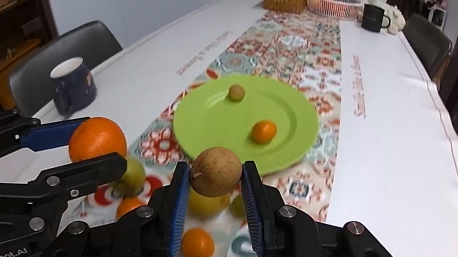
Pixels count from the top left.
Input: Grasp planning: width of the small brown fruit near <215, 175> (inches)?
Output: 0.9
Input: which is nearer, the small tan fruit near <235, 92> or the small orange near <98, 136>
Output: small orange
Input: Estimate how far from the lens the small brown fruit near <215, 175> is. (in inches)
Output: 4.0
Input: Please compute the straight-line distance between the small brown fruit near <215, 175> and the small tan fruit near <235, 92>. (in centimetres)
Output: 28.9
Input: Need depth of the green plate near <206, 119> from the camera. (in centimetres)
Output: 36.4
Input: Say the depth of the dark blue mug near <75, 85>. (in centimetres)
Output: 38.6
